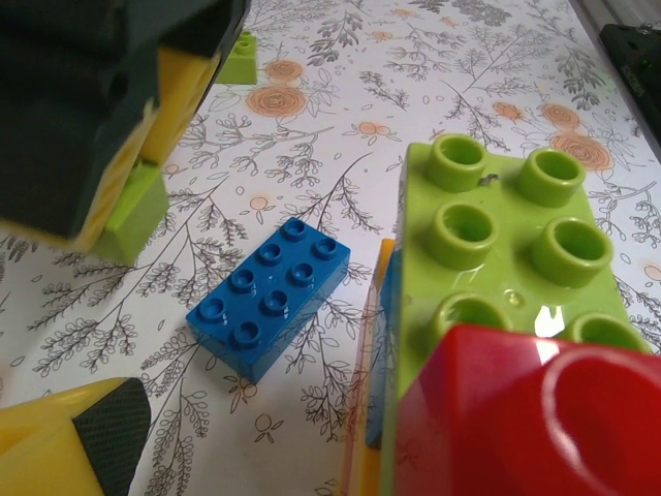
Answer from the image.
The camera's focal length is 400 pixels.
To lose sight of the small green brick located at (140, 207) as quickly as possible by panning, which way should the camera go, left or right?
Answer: Right.
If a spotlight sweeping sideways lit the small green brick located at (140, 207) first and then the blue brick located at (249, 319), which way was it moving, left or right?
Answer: Right.
